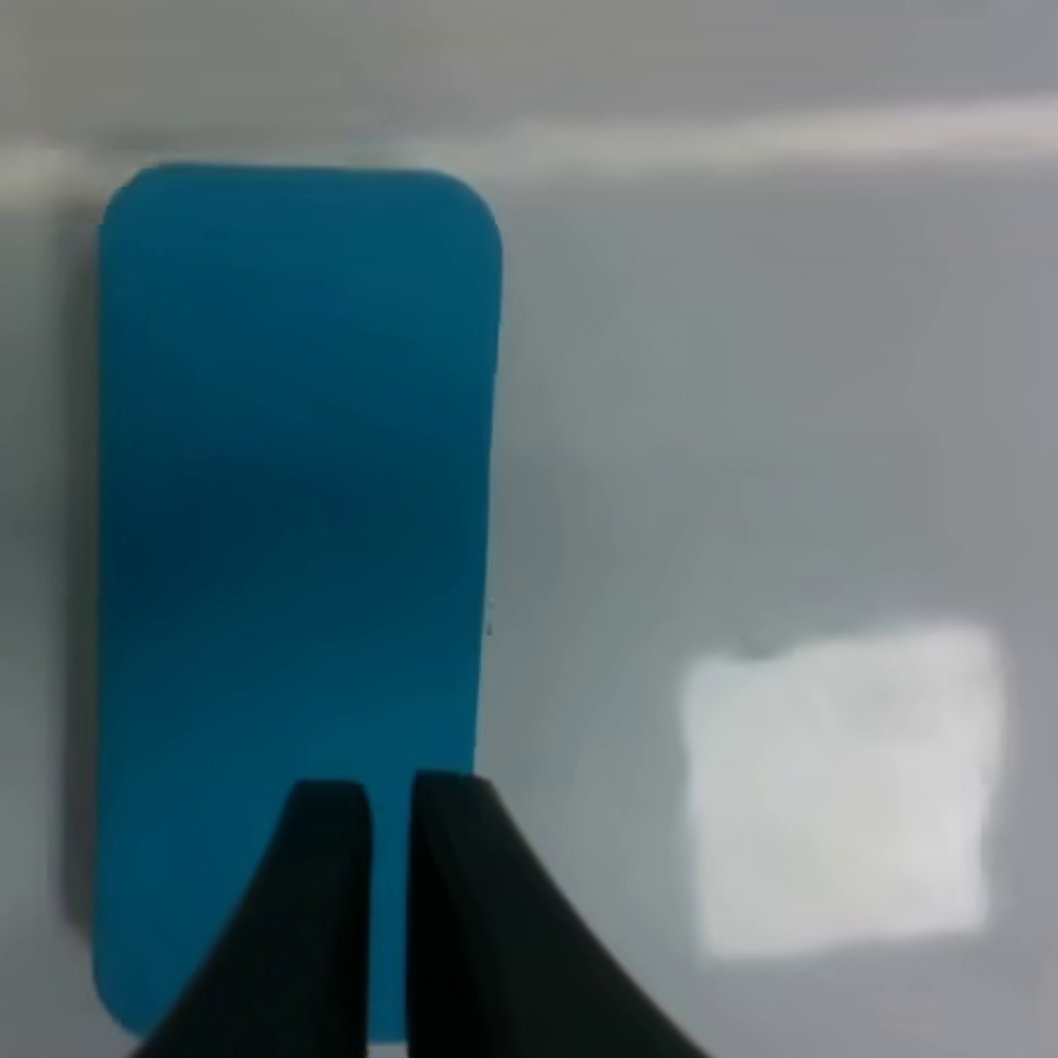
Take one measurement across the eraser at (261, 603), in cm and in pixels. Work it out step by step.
True size ≈ 5.0 cm
Edge pixels: (99, 598), (484, 610)
Size in pixels = √((484 - 99)² + (610 - 598)²) = 385 px
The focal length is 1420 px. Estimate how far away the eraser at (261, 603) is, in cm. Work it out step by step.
Distance from the camera = focal length · true size / size in pixels = 1420 · 5.0 / 385 = 18.4 cm
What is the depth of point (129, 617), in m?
0.183
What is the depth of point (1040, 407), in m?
0.214
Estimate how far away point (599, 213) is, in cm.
20.8
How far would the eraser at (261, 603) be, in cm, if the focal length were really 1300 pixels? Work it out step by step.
Distance from the camera = focal length · true size / size in pixels = 1300 · 5.0 / 385 = 16.9 cm
